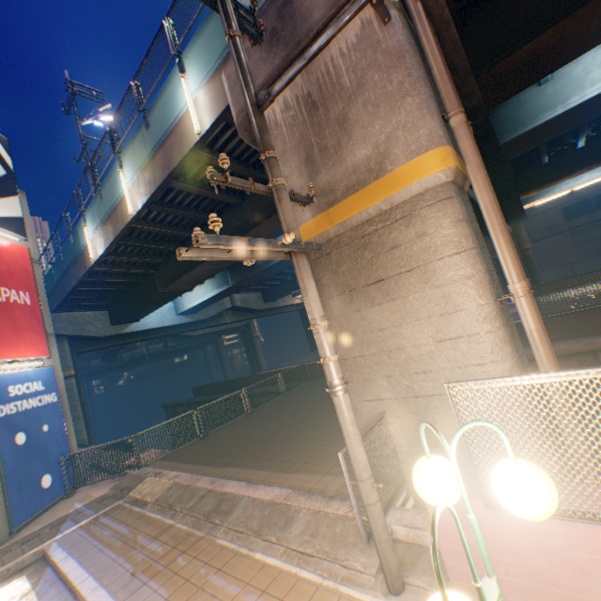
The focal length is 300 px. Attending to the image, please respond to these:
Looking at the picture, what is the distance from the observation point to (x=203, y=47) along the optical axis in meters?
8.20

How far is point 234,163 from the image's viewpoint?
34.5 ft

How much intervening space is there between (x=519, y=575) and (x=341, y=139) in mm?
5967

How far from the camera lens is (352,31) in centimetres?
480

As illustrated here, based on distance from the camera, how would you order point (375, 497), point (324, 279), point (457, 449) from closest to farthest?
point (375, 497) < point (457, 449) < point (324, 279)

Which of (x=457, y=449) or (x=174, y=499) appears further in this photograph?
(x=174, y=499)

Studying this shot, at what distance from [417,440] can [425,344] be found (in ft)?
5.33

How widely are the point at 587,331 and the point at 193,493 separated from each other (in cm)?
1323

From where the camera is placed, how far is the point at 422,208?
14.7 ft

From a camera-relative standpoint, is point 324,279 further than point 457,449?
Yes

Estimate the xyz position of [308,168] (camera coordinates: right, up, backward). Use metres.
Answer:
(0.15, 2.46, -5.60)

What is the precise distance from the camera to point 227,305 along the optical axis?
32.4 metres

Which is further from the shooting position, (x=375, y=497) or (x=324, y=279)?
(x=324, y=279)

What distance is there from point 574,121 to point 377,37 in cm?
1169

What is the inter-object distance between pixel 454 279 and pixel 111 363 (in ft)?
231

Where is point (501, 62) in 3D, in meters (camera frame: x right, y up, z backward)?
(4.71, 5.56, -7.02)

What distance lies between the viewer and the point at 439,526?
3.28 metres

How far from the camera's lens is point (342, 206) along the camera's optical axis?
5234 millimetres

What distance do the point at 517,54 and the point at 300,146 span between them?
586 centimetres

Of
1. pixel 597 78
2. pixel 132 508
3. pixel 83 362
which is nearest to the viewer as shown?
pixel 132 508

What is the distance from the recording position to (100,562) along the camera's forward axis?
18.8 feet

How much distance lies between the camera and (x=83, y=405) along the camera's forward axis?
22047 mm

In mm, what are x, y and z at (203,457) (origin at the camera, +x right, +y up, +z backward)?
(-3090, -5001, -9555)
